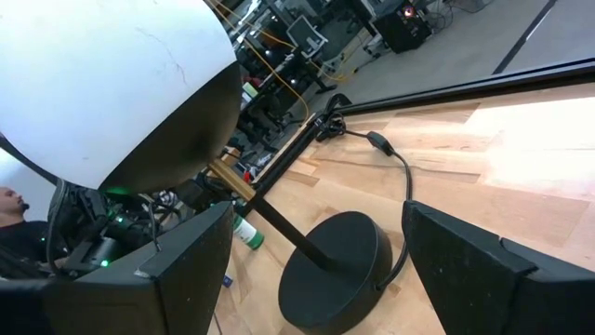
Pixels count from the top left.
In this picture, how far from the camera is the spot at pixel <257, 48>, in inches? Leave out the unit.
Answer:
160.9
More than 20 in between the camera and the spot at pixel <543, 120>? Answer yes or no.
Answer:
no
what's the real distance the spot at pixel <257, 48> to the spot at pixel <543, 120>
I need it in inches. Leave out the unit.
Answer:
164.2
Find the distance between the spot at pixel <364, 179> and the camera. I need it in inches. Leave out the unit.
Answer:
18.8
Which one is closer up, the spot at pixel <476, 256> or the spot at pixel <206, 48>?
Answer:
spot at pixel <476, 256>
